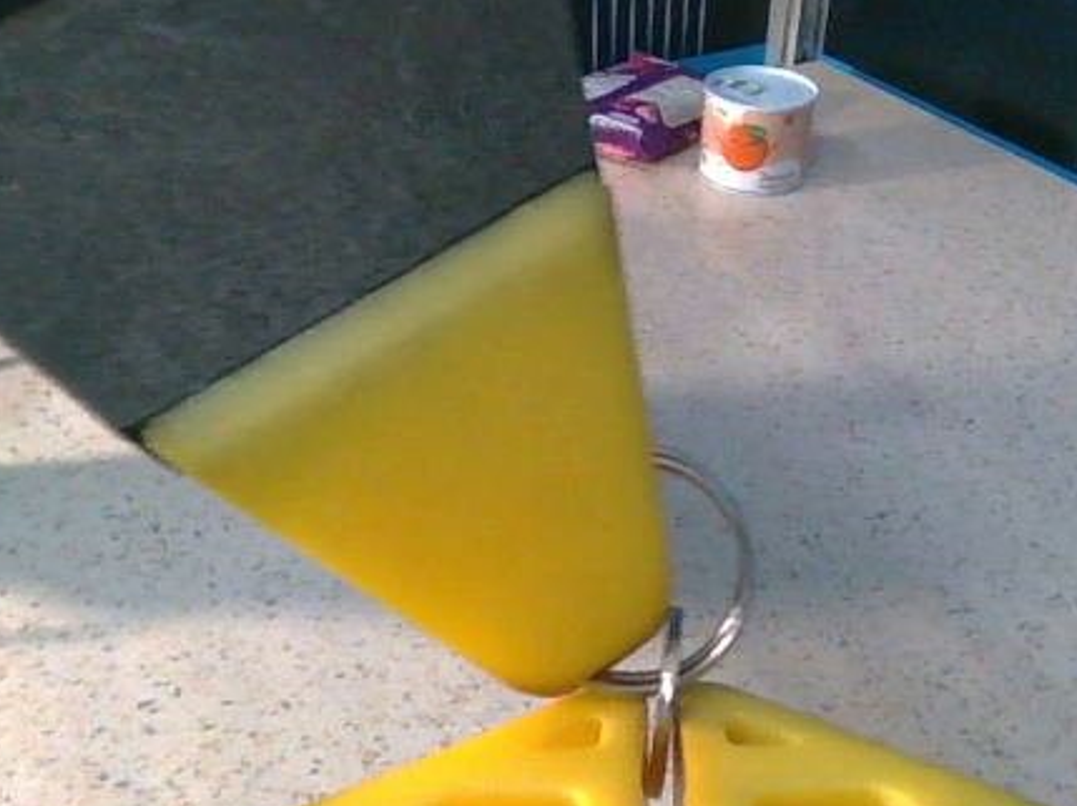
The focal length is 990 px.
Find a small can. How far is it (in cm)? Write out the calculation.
Pixel: (756, 106)
Opposite edges: (702, 126), (813, 134)
Apparent size = √((813 − 702)² + (134 − 126)²) = 111 px
True size ≈ 7.2 cm
Depth = focal length × true size / apparent size = 990 × 7.2 / 111 = 64.2 cm
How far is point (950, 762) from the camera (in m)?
0.33
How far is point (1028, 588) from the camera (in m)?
0.39
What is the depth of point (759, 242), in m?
0.60
